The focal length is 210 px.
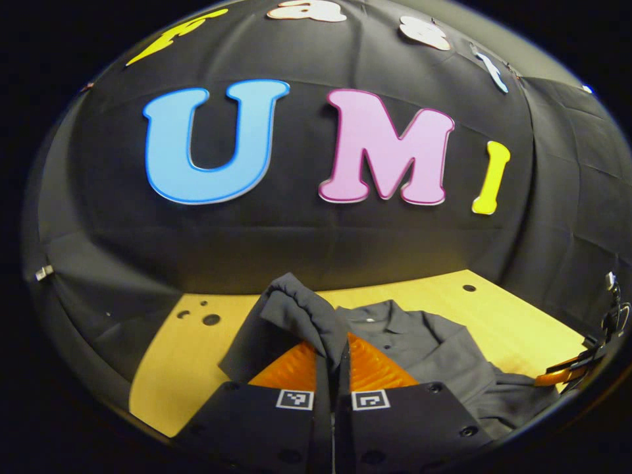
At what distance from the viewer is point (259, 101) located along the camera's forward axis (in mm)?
339

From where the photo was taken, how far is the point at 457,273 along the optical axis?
2.270ft

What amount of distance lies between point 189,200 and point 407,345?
0.610 metres

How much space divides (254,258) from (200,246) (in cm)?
14.7

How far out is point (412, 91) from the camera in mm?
371

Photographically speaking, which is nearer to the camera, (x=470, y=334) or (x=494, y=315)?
(x=470, y=334)

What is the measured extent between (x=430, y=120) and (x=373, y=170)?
237 mm

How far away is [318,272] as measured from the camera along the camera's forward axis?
584 mm

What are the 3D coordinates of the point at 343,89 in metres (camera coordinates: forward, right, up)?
(0.357, 0.052, 0.371)

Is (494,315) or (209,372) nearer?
(209,372)

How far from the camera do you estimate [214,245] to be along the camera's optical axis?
48.3 cm

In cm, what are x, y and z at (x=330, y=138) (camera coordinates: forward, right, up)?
(40.5, 2.6, 23.9)

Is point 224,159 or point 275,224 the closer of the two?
point 224,159

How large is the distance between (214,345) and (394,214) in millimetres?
577

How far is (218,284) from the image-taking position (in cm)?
56.3

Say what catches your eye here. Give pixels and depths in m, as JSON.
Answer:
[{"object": "garment", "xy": [434, 349], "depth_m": 0.353}, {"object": "desk", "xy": [190, 368], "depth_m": 0.299}]

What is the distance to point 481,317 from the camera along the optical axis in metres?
0.427

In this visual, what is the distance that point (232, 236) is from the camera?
18.73 inches
